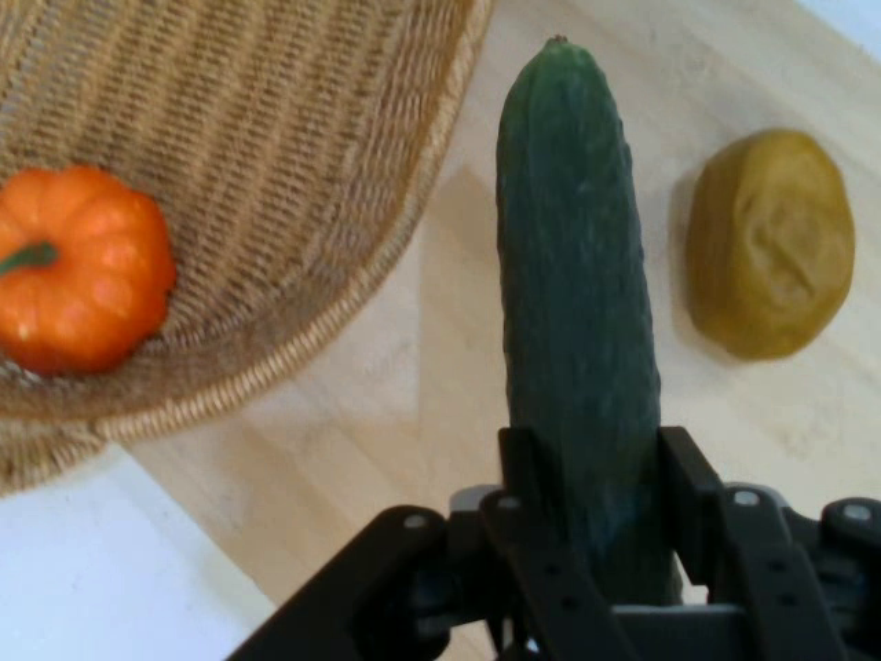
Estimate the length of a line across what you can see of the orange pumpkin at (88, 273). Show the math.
Physical size: about 8.1 cm
Edges: (88, 165), (88, 375)
Apparent size = 375 - 165 = 210 px
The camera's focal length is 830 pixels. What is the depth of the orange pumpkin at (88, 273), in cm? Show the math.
Depth = focal length * physical size / apparent size = 830 * 8.1 / 210 = 32.0 cm
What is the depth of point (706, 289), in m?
0.325
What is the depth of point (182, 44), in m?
0.386
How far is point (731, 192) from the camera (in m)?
0.311
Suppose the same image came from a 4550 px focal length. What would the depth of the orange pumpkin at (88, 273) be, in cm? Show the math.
Depth = focal length * physical size / apparent size = 4550 * 8.1 / 210 = 175.5 cm
